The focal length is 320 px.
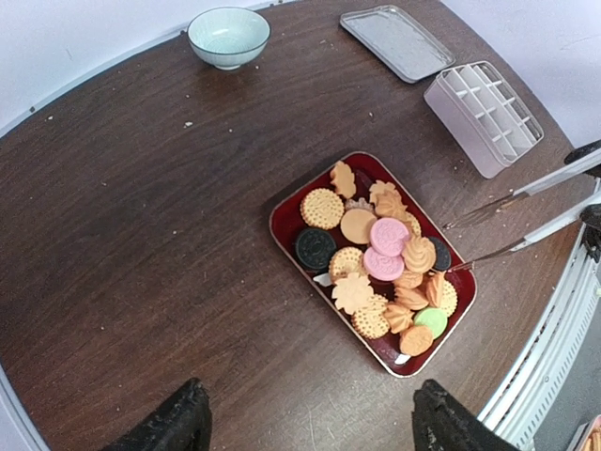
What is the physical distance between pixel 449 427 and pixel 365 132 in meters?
0.402

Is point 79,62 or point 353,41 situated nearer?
point 79,62

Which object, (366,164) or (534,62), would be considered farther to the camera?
(534,62)

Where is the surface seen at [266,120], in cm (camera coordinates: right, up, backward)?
(-5.4, 14.7, -38.6)

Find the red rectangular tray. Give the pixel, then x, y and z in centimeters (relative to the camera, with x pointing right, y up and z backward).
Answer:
(368,165), at (7.5, 8.6, -38.3)

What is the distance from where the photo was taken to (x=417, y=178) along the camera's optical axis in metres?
0.413

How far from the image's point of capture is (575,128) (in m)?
0.561

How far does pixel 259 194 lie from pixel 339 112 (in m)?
0.172

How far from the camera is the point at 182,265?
311 millimetres

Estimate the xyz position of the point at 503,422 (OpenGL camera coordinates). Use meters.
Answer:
(0.273, -0.262, -0.332)

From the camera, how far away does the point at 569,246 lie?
0.463 m

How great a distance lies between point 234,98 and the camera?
38.7cm

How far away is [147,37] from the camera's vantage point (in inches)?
15.53

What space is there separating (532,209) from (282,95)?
0.458 meters

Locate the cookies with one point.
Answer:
[376,263]

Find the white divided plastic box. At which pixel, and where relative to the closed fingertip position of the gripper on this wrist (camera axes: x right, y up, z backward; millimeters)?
[484, 113], offset (276, 245, -329)

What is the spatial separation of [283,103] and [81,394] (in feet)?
1.406

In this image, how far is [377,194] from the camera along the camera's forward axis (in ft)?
1.202

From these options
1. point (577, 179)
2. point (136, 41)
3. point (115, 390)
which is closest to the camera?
point (115, 390)

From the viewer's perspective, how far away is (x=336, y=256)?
327 millimetres
